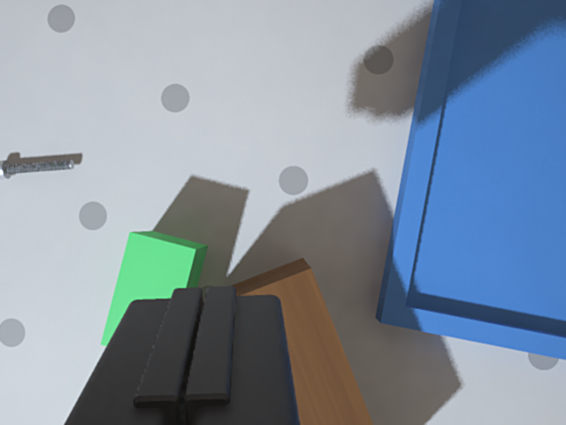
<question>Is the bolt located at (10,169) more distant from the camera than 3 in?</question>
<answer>yes</answer>
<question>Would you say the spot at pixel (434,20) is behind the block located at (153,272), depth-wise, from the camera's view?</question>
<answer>yes</answer>
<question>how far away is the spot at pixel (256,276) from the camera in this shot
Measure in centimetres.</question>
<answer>around 19.2 cm</answer>
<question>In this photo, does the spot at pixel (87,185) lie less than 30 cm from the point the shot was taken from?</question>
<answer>yes</answer>
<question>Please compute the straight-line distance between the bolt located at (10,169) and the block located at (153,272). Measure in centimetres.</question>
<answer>around 8.0 cm</answer>
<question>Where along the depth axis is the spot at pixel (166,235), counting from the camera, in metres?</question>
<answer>around 0.193 m</answer>
